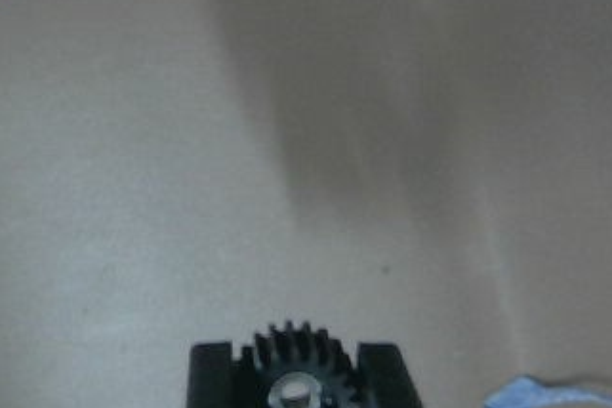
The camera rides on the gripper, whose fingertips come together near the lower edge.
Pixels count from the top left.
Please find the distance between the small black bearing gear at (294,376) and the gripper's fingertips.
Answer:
1.9cm
